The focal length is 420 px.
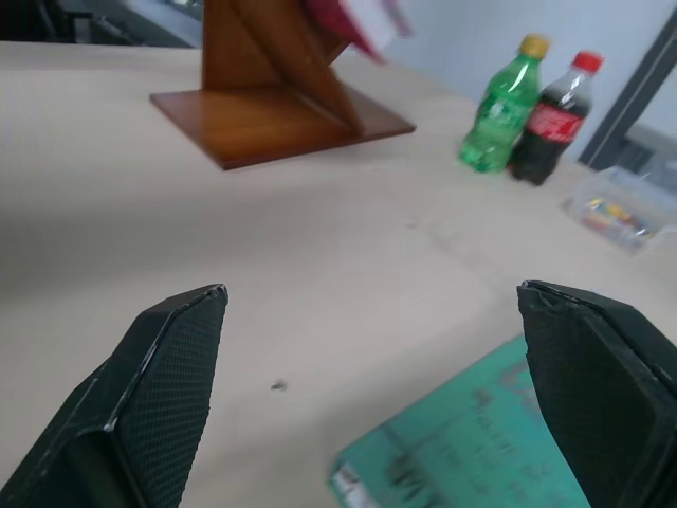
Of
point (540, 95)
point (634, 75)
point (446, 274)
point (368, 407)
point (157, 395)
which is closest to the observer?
point (157, 395)

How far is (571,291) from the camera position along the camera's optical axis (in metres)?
0.08

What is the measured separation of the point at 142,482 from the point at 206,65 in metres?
0.51

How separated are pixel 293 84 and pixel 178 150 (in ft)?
0.65

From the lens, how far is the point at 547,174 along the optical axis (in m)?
0.49

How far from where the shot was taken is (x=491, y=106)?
0.46 metres

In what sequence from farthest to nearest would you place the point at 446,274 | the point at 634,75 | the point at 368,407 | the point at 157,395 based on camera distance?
the point at 634,75 → the point at 446,274 → the point at 368,407 → the point at 157,395

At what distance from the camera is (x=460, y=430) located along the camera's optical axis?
8.36 inches

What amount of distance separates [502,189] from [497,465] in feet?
1.19

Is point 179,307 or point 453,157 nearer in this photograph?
point 179,307

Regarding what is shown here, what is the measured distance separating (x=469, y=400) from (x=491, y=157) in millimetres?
343

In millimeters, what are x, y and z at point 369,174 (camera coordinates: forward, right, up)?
(450, 41, 87)

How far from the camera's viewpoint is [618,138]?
28.14 inches

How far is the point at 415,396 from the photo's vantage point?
9.94 inches

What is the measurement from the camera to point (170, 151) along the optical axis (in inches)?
15.78

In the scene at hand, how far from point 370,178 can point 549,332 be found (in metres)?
0.37

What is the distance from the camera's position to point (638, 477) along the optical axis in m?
0.06

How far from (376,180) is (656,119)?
1.851ft

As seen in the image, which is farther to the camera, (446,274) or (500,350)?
(446,274)

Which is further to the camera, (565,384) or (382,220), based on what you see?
(382,220)

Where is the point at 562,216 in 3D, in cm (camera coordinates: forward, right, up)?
(47.7, 26.6, 4.5)

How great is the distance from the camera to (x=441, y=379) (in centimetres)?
26.6

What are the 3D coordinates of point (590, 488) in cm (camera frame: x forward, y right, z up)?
(7.1, 4.5, -4.0)
